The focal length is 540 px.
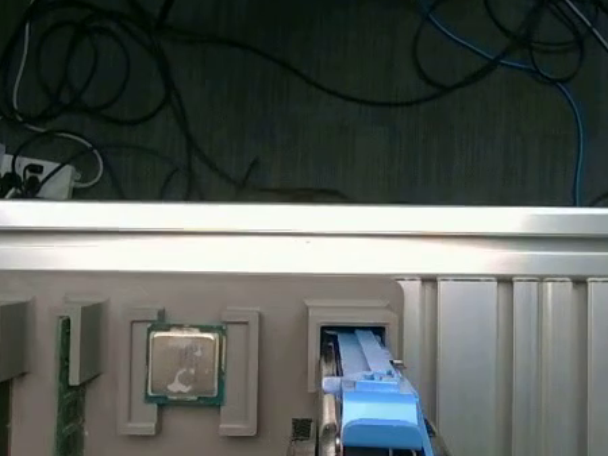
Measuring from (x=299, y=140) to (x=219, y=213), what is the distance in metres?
0.847

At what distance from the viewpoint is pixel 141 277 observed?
0.265 meters

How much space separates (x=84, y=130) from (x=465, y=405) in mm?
1047

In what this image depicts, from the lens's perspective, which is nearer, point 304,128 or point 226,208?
point 226,208

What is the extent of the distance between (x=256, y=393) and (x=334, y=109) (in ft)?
2.997

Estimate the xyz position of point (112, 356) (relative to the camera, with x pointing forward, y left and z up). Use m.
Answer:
(0.262, 0.092, -0.062)

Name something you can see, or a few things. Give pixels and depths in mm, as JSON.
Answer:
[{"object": "pale table rail", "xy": [335, 220], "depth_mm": 274}, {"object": "grey parts tray", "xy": [106, 298], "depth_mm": 263}, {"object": "processor chip", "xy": [184, 363], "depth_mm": 252}, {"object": "power strip", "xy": [57, 181], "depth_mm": 1098}]

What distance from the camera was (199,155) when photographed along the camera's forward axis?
43.64 inches

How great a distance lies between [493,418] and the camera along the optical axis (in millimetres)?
266

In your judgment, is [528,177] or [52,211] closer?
[52,211]

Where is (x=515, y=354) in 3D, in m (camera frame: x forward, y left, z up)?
(0.268, -0.109, -0.065)

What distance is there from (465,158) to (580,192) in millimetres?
254

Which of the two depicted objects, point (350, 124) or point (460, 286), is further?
point (350, 124)

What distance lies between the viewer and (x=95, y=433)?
26.2 centimetres

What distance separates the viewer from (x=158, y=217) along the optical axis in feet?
0.903

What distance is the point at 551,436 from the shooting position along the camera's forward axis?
265 millimetres

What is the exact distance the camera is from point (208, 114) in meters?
1.112

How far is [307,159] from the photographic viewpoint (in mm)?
1102
